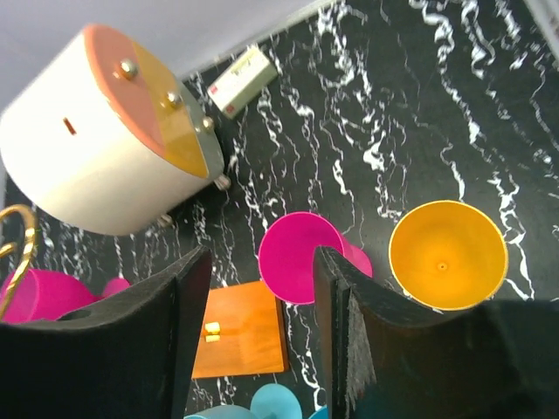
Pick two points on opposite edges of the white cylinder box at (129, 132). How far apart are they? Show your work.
Actual size ≈ 26.4 cm
Edges: (51, 214), (179, 81)
Size in pixels = sqrt((179 - 51)^2 + (214 - 81)^2) = 185 px
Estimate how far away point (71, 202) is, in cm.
41.1
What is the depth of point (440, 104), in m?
0.451
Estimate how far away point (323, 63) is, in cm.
54.1
